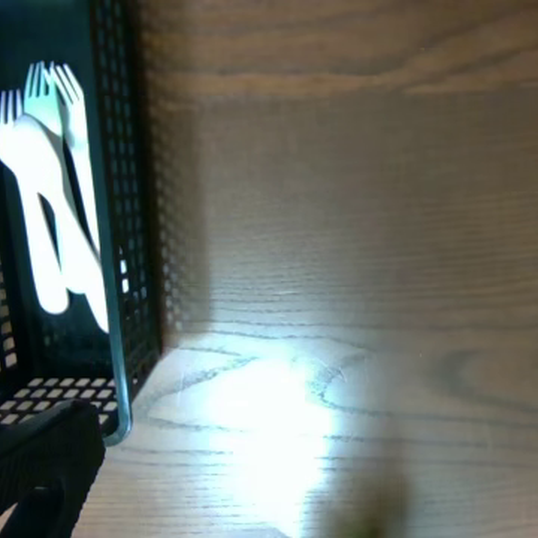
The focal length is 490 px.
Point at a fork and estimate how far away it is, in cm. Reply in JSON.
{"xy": [8, 103], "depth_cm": 32.6}
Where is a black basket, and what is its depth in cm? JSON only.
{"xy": [8, 359], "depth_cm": 34.5}
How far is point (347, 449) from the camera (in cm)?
37.2
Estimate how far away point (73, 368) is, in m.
0.366
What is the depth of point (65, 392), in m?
0.342
